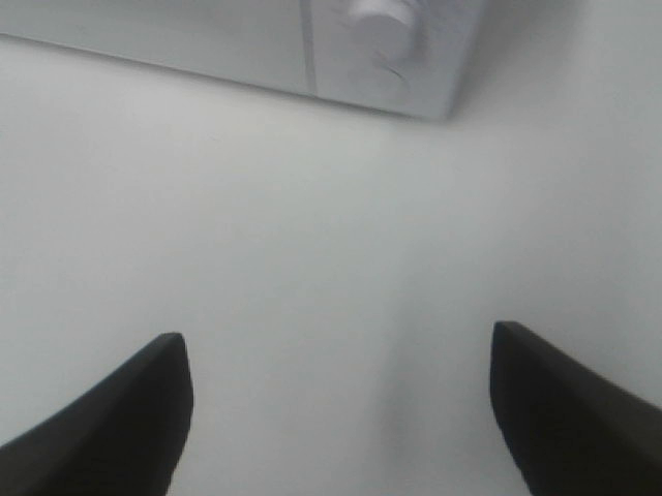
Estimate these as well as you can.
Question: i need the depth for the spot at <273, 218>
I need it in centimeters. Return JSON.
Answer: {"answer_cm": 35.4}

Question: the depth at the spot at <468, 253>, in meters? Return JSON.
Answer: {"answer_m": 0.342}

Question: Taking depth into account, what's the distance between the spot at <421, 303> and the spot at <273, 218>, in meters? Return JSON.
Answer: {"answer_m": 0.114}

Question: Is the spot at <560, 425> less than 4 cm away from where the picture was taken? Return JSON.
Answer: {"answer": false}

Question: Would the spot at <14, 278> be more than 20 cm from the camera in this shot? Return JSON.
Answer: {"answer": true}

